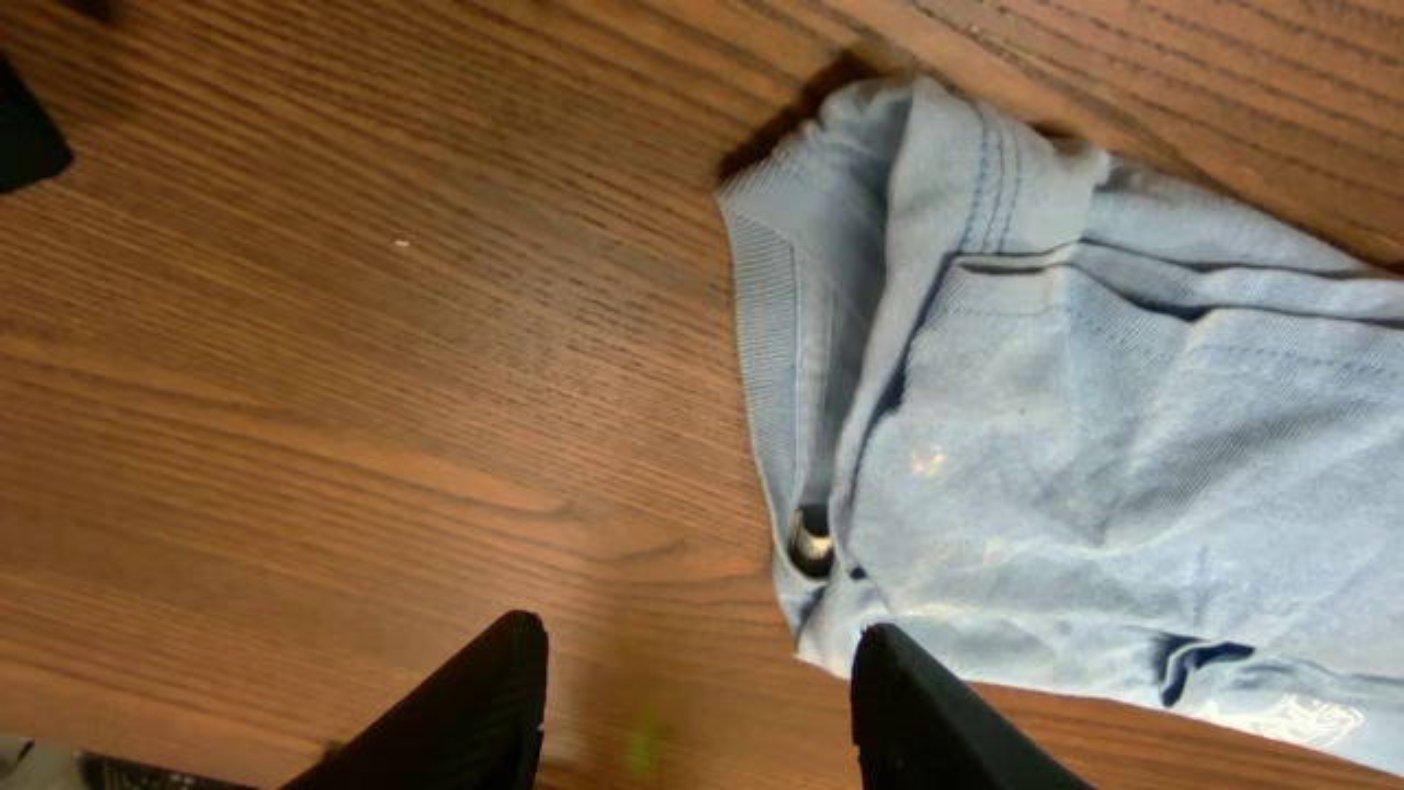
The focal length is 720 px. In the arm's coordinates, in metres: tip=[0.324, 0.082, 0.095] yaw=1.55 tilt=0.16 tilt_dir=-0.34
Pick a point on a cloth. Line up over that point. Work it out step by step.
Cloth: pixel (1076, 365)
Spot straight below the gripper: (722, 292)
Gap right in the picture ≈ 0.083 m
Gap up in the picture ≈ -0.005 m
Picture right, in the arm's axes = (cos(yaw), sin(yaw)) = (cos(1.55), sin(1.55)) = (0.021, 1.000)
Picture up, in the arm's axes = (-sin(yaw), cos(yaw)) = (-1.000, 0.021)
Move = gap right × picture right + gap up × picture up = 0.083 × (0.021, 1.000) + (-0.005) × (-1.000, 0.021) = (0.007, 0.083) m
New position = tip + move = (0.324, 0.082) + (0.007, 0.083) = (0.331, 0.165) m
Length of the move = √(0.007² + 0.083²) = 0.083 m
Lined up before the move (within 0.02 m)? 0.083 ≥ 0.02, so no
